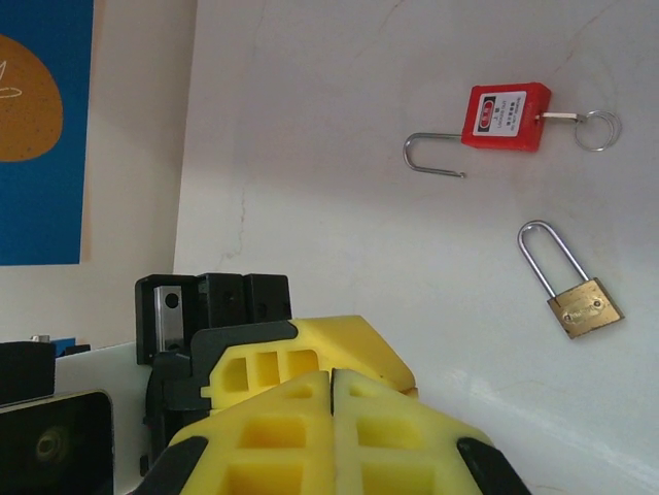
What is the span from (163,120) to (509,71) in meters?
0.56

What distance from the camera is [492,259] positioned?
0.915 ft

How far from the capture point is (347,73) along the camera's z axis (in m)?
0.38

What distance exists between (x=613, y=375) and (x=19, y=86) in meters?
0.71

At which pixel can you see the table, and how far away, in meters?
(309,124), 0.422 meters

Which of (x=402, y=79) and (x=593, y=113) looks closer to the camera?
(x=593, y=113)

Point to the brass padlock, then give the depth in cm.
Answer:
(584, 305), 22.8 cm

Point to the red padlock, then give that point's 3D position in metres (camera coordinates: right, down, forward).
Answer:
(503, 118), at (0.111, -0.081, 0.253)

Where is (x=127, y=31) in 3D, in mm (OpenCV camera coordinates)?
(-301, -324, 602)

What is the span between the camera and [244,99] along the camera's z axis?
1.684 ft

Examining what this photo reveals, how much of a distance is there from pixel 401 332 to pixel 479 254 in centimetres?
9.4

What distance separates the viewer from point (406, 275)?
1.089 ft

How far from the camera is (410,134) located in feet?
1.08

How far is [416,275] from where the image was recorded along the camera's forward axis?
1.064 feet

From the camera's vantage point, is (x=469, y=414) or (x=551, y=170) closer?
(x=551, y=170)

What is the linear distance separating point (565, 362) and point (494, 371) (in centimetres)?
4.7

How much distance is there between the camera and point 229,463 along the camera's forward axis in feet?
0.19

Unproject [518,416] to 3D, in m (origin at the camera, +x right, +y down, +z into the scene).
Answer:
(0.126, 0.111, 0.265)

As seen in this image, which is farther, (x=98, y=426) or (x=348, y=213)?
(x=348, y=213)

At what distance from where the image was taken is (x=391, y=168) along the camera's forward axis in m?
0.34
